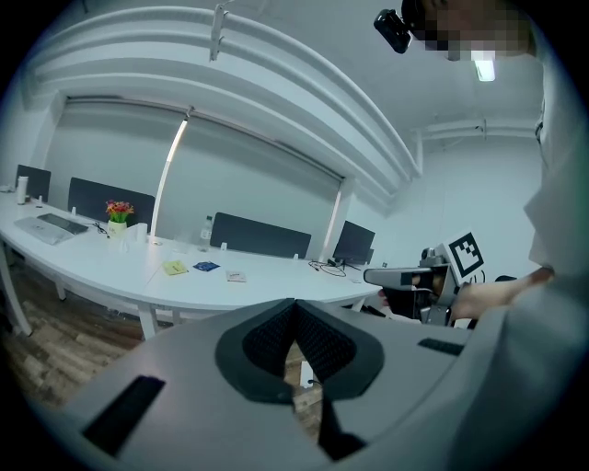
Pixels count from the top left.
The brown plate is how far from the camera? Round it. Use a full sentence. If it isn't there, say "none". none
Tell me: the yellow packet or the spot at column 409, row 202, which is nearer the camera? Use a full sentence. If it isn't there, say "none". Depth-wise, of the yellow packet and the spot at column 409, row 202, the nearer is the yellow packet.
